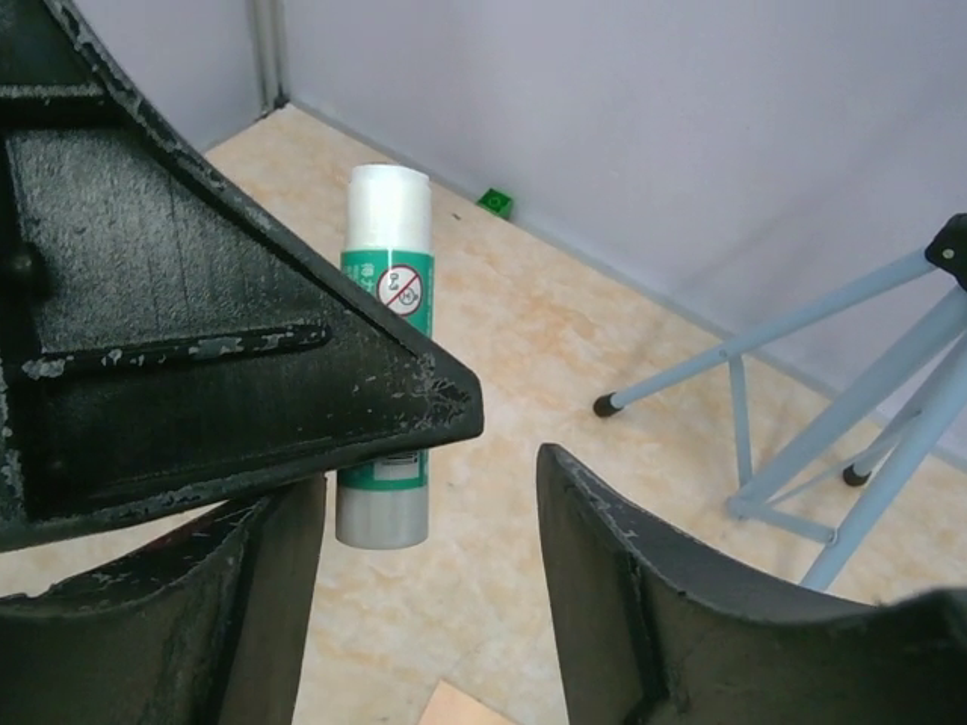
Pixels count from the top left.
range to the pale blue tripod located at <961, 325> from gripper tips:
32 cm
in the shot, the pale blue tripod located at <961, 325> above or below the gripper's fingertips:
above
